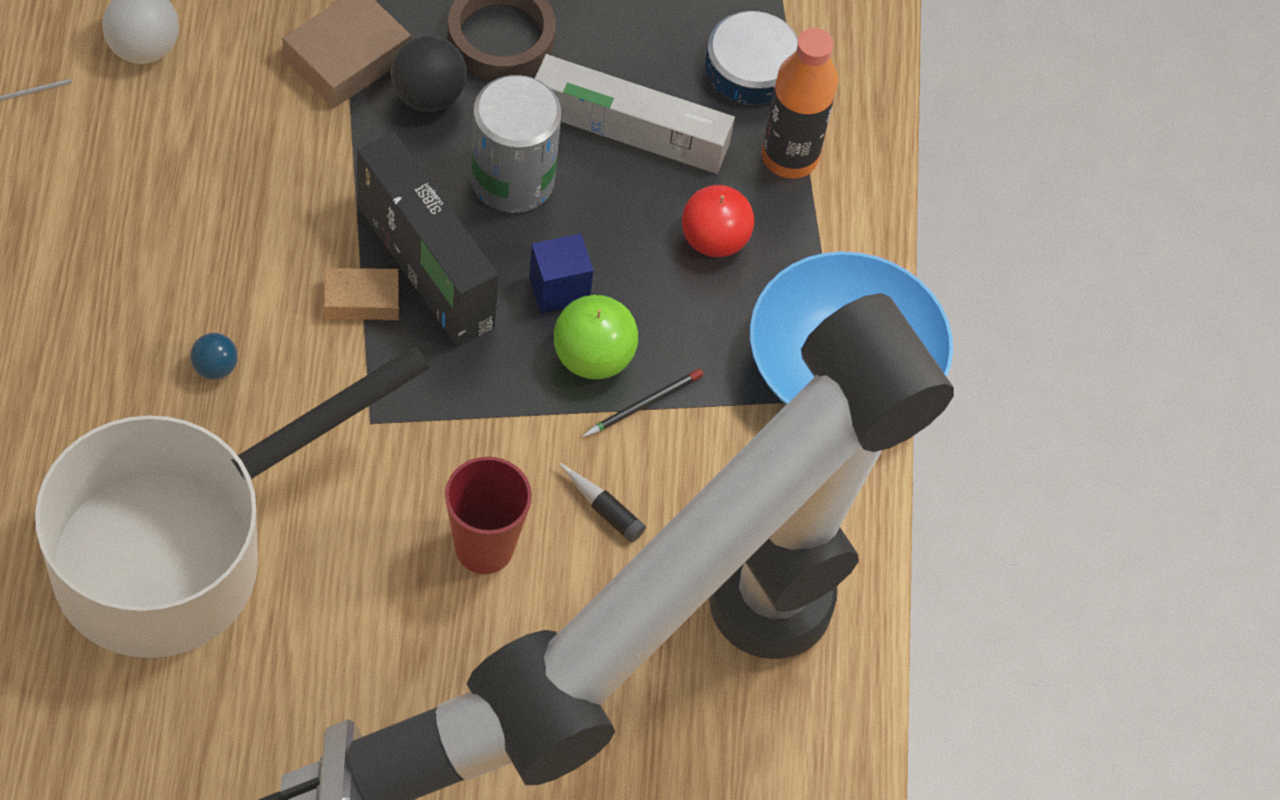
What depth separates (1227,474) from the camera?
121.89 inches

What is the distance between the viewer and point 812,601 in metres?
2.222

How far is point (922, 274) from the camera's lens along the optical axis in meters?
3.191

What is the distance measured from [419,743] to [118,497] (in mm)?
410

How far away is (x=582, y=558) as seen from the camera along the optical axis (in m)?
2.316

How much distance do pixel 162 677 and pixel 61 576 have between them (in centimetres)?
12.7

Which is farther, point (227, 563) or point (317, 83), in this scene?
point (317, 83)

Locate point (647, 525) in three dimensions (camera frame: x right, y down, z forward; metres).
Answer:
(0.006, 0.104, 2.336)

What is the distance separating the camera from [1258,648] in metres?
2.996

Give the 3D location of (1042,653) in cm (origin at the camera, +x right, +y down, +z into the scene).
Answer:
(42.4, 26.7, 297.3)

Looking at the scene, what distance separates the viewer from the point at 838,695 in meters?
2.275

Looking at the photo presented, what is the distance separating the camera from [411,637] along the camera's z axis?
2.270 metres

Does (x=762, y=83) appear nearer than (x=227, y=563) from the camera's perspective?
No

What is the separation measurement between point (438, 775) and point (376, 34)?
0.764m

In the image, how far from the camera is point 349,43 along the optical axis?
2.506 m

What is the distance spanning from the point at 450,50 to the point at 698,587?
0.672 metres

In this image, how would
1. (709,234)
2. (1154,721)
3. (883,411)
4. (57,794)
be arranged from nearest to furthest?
(883,411), (57,794), (709,234), (1154,721)
